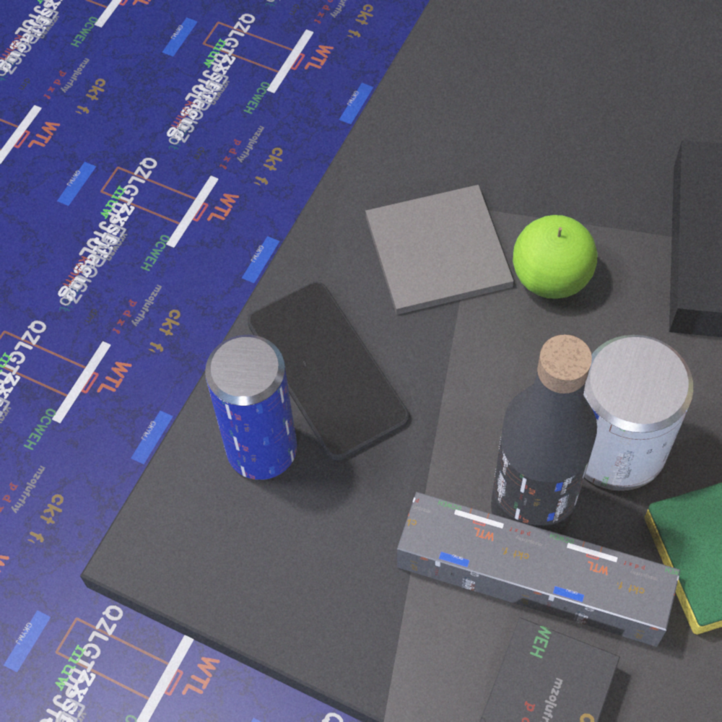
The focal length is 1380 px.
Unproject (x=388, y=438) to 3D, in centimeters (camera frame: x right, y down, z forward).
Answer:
(2.1, 5.8, 103.8)

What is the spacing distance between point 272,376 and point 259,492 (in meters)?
0.138

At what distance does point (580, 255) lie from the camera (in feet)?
3.429

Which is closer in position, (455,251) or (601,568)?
(601,568)

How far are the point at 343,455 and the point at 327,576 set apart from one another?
3.62 inches

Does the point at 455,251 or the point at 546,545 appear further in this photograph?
the point at 455,251

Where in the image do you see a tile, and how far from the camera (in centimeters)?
(438, 249), 110.3 centimeters

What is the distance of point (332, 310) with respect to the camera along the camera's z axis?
108.1cm

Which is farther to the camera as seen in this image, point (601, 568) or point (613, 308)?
point (613, 308)

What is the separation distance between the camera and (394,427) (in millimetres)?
1034

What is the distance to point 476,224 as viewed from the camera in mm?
1114

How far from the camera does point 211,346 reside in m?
2.063

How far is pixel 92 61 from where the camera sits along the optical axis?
232.4 centimetres

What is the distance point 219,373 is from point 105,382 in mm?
1159

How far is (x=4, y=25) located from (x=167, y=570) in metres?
1.622

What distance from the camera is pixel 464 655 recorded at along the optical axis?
0.958 metres

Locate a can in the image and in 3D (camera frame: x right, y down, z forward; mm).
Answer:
(252,406), at (-72, 30, 911)

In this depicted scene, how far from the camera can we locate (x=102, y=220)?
7.130ft

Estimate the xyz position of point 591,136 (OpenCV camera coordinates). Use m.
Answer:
(0.194, -0.189, 1.164)
